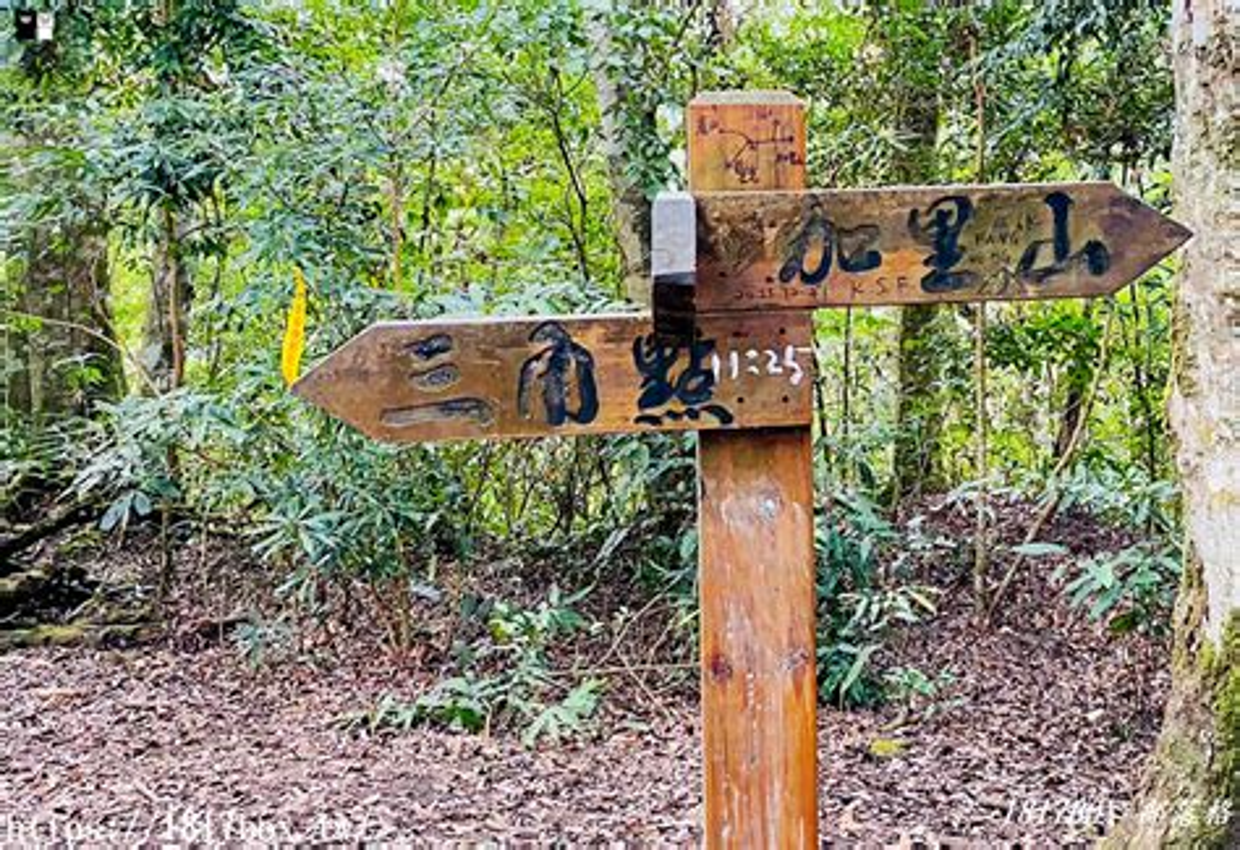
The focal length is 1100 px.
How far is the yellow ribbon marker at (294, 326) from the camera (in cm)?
292.5
